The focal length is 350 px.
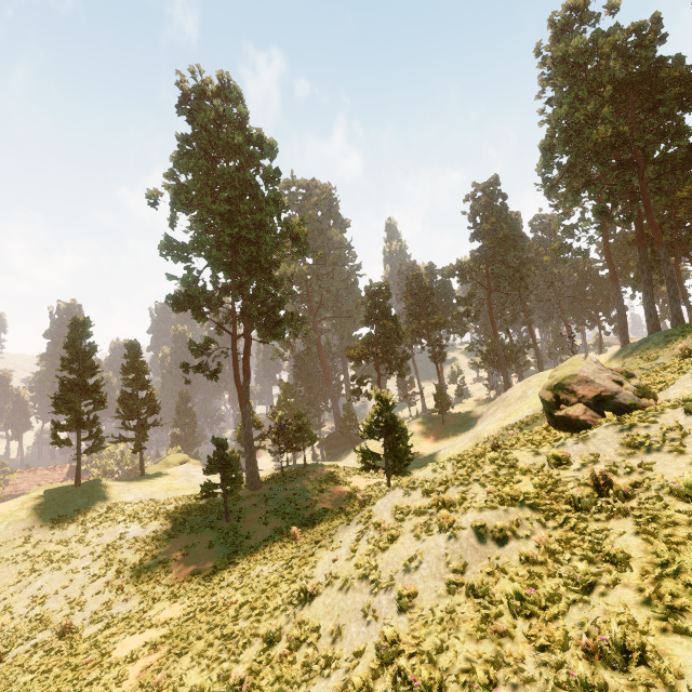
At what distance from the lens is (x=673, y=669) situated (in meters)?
4.86

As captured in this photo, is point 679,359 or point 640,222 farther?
point 640,222

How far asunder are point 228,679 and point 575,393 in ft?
48.6

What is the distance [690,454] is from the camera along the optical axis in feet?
29.0

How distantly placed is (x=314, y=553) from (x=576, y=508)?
1043 cm

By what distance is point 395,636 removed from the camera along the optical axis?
8148 mm

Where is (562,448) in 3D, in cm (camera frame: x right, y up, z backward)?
(730, -344, -1166)

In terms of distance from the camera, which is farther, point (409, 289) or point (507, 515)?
point (409, 289)

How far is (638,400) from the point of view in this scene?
11.9 metres

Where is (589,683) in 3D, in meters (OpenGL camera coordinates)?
(3.67, -5.09, -5.21)

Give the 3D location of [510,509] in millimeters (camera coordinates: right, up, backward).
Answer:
(4635, -4605, -9727)

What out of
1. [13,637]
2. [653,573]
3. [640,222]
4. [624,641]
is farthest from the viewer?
[640,222]

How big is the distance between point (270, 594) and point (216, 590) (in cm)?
519

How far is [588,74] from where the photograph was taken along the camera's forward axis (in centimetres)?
4091

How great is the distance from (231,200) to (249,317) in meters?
11.0

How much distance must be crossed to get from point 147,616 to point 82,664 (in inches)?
117

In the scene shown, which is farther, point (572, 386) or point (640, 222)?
point (640, 222)

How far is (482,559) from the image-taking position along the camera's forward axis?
354 inches

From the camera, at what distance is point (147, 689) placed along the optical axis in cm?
1077

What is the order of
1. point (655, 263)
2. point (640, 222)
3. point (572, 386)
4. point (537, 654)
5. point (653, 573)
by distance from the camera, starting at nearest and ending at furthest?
1. point (537, 654)
2. point (653, 573)
3. point (572, 386)
4. point (640, 222)
5. point (655, 263)

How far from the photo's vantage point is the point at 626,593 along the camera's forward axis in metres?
6.31

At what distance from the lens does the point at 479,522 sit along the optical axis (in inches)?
376

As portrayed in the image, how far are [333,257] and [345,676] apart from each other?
67.2m
